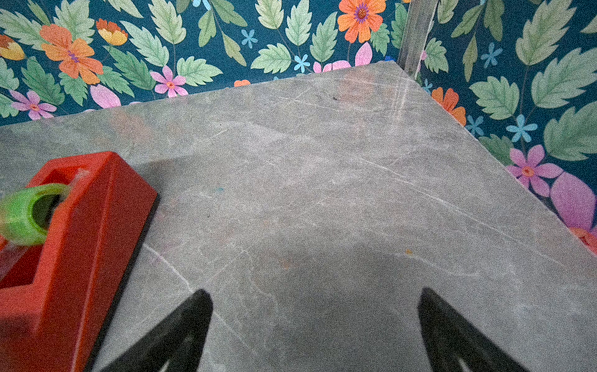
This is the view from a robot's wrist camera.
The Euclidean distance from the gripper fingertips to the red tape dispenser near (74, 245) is 16.6 centimeters.
